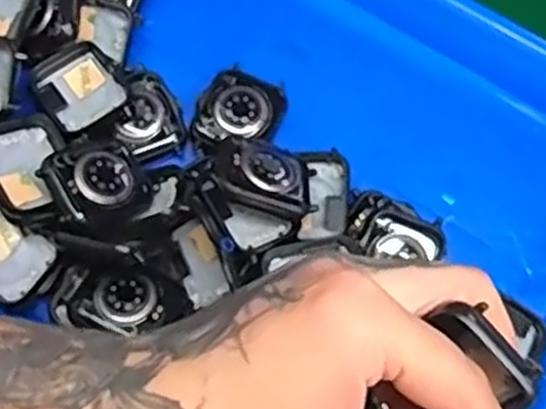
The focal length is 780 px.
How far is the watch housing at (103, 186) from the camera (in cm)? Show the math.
Edges: (66, 147), (125, 225)
Physical size ≈ 4.2 cm
Apparent size = sqrt((125 - 66)^2 + (225 - 147)^2) = 98 px
Depth = focal length * physical size / apparent size = 780 * 4.2 / 98 = 33.4 cm
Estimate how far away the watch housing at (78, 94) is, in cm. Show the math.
Edges: (42, 108), (111, 64)
Physical size ≈ 3.8 cm
Apparent size = sqrt((111 - 42)^2 + (108 - 64)^2) = 82 px
Depth = focal length * physical size / apparent size = 780 * 3.8 / 82 = 36.1 cm
